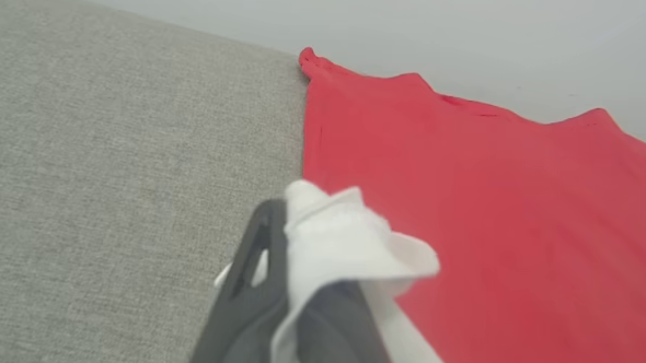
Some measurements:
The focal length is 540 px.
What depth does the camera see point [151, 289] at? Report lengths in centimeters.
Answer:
21.2
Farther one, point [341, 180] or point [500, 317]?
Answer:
point [341, 180]
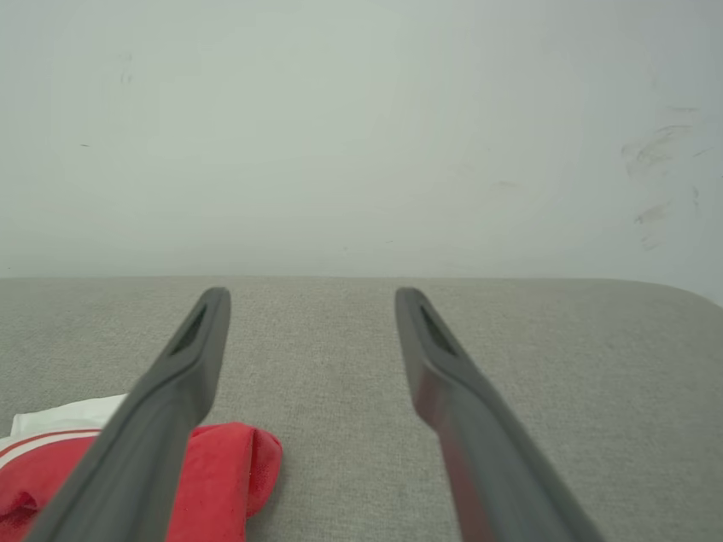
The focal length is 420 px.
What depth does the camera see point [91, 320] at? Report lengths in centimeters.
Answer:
43.8
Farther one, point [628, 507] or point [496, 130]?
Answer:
point [496, 130]
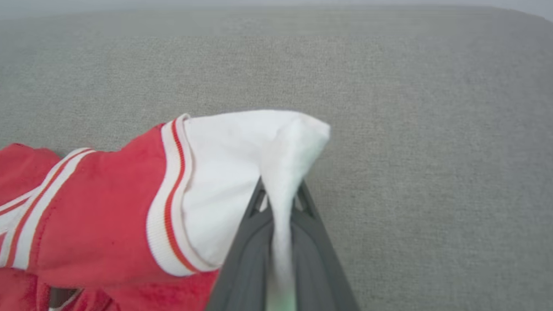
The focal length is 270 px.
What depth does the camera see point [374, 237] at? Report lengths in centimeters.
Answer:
19.7
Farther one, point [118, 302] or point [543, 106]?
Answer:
point [543, 106]
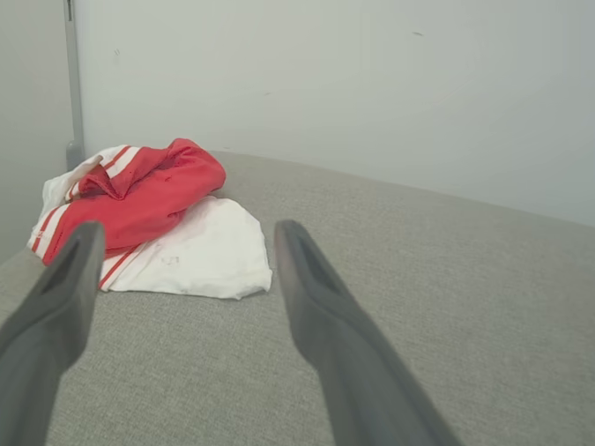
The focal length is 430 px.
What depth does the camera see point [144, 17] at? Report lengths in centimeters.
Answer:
71.6
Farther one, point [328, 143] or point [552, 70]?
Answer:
point [328, 143]
